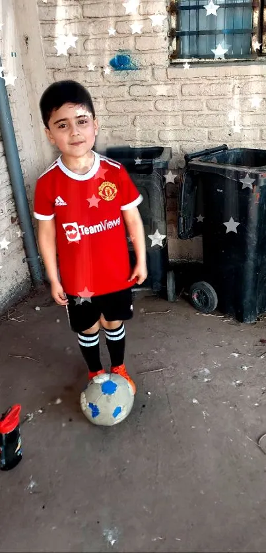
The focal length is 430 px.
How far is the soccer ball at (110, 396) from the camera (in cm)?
177.9
